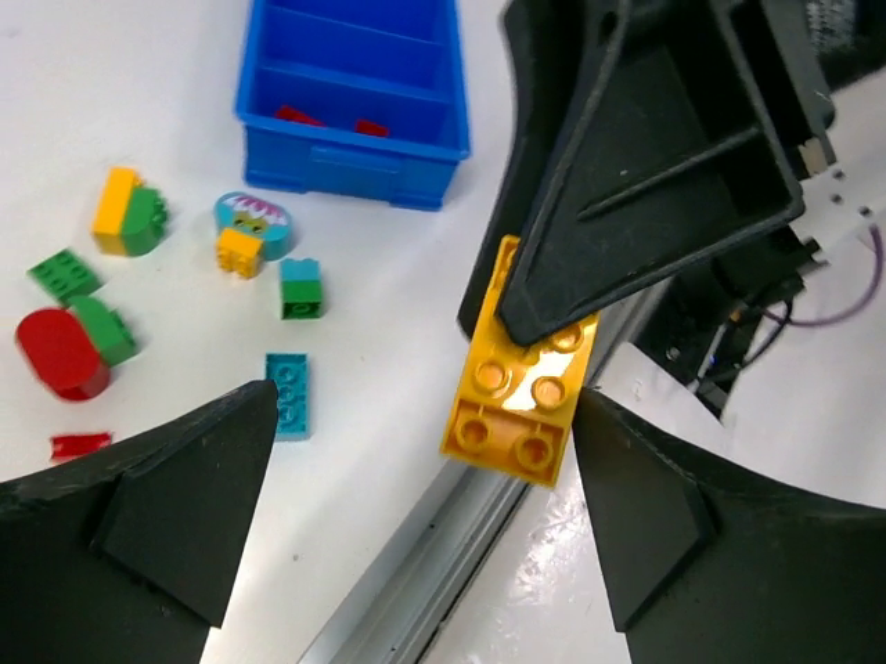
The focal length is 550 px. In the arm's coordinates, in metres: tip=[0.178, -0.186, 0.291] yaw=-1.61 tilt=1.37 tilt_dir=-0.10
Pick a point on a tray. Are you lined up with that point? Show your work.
Tray: pixel (353, 154)
Going straight down, the gripper lands at: (323, 533)
Gap right in the image: about -0.013 m (as if seen from straight overhead; perspective puts the point's pixel right of the landing spot)
Gap up in the image: about 0.292 m
Image right, in the arm's axes = (cos(yaw), sin(yaw)) = (cos(-1.61), sin(-1.61)) = (-0.039, -0.999)
Image up, in the arm's axes = (-sin(yaw), cos(yaw)) = (0.999, -0.039)
Move = gap right * image right + gap up * image up = -0.013 * (-0.039, -0.999) + 0.292 * (0.999, -0.039) = (0.292, 0.002) m
Goal = tip + move = (0.178, -0.186) + (0.292, 0.002) = (0.470, -0.184) m
Distance to move = sqrt(0.292^2 + 0.002^2) = 0.292 m
Lined up (within 0.02 m)? 0.292 >= 0.02, so no
